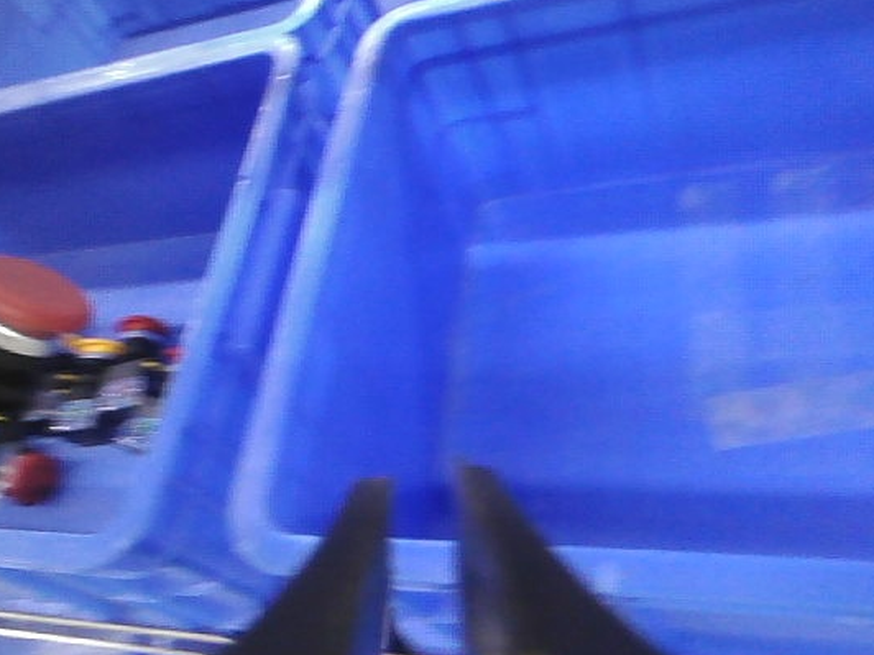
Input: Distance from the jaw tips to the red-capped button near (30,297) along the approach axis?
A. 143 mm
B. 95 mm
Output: A
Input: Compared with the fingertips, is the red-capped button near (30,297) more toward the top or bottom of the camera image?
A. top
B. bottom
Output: A
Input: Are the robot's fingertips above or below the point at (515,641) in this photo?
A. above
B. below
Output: A
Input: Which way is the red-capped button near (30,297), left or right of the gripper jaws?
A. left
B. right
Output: A
